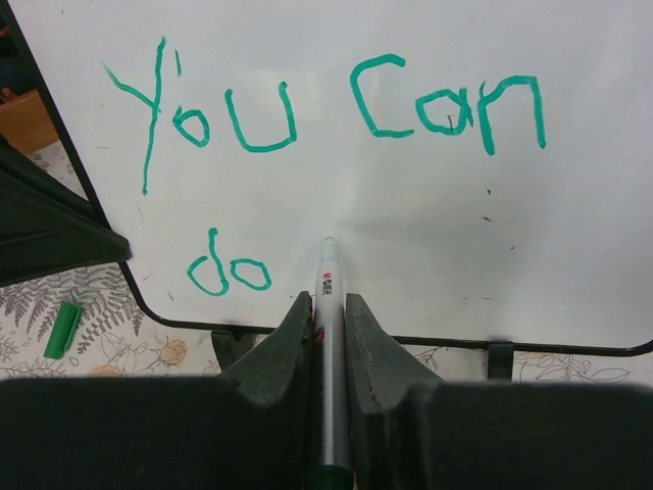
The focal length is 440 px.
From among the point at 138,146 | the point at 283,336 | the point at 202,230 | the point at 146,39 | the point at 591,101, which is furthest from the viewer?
the point at 202,230

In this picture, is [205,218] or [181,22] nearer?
[181,22]

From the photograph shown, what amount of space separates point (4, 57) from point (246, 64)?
1.041 feet

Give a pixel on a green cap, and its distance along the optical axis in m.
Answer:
(62, 329), 0.318 m

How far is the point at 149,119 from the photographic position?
209mm

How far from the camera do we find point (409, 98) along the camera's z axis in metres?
0.18

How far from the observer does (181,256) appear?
0.25 m

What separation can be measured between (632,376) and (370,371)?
234 mm

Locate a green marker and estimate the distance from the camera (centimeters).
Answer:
(329, 274), 16.6 centimeters

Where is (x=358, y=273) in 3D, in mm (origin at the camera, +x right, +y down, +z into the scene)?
(17, 15, 232)

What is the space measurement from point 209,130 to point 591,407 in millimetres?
199

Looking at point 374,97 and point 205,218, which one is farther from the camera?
point 205,218

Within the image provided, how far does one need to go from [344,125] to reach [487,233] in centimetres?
8.2

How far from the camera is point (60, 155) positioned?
395 mm

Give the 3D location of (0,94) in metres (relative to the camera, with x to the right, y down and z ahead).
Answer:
(-0.270, -0.124, 0.367)

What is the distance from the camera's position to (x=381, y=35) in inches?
6.55

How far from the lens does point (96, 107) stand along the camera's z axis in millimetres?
211

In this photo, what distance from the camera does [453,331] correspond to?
23.9cm

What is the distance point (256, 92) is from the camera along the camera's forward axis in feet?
0.62
